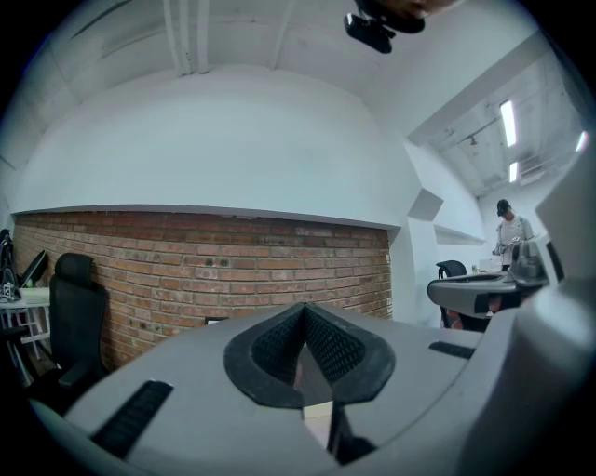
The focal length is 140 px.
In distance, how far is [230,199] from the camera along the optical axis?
0.540 metres

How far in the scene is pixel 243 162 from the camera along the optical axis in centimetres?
58.8

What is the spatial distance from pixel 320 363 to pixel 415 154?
4.294ft

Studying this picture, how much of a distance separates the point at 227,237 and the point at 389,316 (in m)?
1.149

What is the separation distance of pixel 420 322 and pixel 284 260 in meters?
0.953

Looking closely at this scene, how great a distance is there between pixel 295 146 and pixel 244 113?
40.0 cm

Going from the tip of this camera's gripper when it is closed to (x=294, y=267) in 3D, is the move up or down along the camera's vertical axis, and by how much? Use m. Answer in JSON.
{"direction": "down", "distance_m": 0.103}

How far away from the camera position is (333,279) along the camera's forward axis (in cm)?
75.3

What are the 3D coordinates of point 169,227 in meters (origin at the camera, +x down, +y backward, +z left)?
(-0.047, -0.550, 0.652)

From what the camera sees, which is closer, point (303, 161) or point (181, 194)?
point (181, 194)

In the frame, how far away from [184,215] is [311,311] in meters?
0.785

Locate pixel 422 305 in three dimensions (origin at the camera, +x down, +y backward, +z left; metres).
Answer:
(0.442, -0.677, -0.778)

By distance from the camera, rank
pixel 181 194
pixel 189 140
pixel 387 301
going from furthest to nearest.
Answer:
pixel 387 301, pixel 189 140, pixel 181 194

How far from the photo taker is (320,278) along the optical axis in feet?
2.401

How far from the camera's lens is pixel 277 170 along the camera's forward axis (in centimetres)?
63.0

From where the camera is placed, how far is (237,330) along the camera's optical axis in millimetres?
65

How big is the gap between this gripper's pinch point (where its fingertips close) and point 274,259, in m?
0.591

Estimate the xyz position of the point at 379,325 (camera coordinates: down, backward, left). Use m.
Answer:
(0.052, -0.067, -0.045)

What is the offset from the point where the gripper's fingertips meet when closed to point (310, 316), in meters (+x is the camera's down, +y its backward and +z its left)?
(0.005, 0.015, 0.001)

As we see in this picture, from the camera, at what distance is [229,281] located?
0.596 metres

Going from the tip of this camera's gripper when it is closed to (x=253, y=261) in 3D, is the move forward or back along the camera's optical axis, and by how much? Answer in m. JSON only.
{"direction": "forward", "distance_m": 0.540}

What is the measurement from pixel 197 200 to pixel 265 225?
1.105 feet

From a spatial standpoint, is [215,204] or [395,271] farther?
[395,271]

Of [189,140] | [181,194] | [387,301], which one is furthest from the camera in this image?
[387,301]

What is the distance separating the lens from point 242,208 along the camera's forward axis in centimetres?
55.5

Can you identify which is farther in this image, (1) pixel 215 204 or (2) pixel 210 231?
(2) pixel 210 231

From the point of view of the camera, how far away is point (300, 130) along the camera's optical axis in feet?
2.407
